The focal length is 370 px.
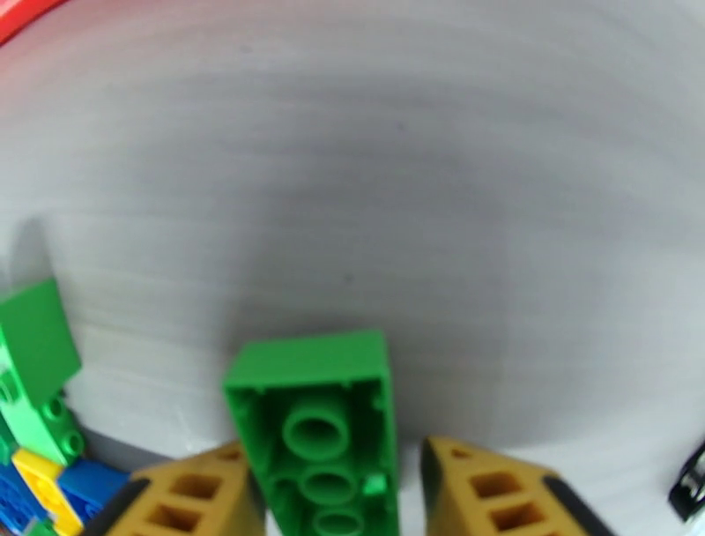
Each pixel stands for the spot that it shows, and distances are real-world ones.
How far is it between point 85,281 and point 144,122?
0.155 feet

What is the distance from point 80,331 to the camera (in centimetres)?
8.7

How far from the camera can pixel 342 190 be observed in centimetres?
7.5

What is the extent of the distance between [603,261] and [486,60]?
0.057 meters

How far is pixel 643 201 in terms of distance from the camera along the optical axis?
72 mm

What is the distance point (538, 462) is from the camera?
9.5 centimetres

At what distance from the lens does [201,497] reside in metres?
0.070

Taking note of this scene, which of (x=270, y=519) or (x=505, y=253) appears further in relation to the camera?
(x=270, y=519)

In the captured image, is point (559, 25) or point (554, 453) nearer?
point (559, 25)

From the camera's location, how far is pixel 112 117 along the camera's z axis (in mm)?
71

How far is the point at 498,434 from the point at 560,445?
1.08 inches

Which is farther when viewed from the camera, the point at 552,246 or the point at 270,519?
the point at 270,519

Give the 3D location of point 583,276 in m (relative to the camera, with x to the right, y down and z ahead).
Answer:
(0.058, 0.002, 0.078)

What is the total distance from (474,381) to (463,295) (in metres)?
0.024

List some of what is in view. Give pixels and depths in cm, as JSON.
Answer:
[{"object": "green brick", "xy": [308, 397], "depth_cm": 6.9}]

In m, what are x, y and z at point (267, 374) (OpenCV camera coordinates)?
(-0.015, 0.019, 0.066)

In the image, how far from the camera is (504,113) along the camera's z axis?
0.228 feet

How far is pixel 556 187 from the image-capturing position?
73 millimetres
